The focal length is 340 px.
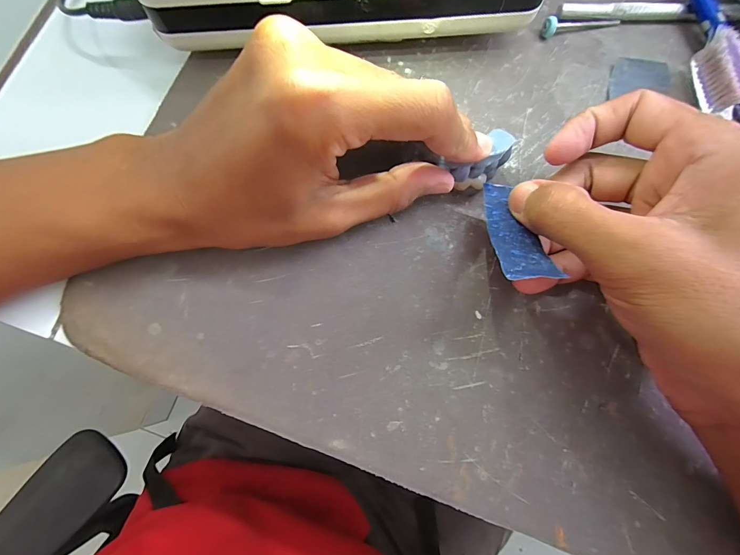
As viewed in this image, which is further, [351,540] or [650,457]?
[351,540]

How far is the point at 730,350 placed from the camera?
97mm

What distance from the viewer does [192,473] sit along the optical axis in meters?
0.38

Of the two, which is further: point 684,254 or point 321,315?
point 321,315

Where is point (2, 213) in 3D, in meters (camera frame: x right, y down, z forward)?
(-0.141, -0.024, 0.130)

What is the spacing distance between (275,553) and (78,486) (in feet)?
0.63

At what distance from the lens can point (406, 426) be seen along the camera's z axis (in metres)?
0.16

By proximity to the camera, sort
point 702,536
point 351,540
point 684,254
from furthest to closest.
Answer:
point 351,540 > point 702,536 > point 684,254

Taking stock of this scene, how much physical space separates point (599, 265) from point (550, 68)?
0.466 ft

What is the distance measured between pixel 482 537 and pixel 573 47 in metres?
0.51

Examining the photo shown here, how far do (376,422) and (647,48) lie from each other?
0.838 feet

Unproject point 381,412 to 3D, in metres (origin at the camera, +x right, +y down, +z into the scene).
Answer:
(0.005, 0.062, 0.158)

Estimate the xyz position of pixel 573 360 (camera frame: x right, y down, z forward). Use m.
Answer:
(0.096, 0.039, 0.164)

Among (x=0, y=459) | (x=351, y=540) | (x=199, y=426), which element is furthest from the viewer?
(x=0, y=459)

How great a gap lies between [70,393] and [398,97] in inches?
27.91

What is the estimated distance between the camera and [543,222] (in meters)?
0.13

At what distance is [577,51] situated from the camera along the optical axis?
198 millimetres

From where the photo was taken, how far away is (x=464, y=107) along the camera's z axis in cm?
19.0

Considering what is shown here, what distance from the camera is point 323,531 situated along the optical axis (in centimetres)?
33.6

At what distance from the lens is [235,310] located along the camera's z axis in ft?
0.55

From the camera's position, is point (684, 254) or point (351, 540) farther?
point (351, 540)

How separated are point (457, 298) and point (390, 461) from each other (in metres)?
0.08

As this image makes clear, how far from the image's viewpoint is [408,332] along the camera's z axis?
166 mm
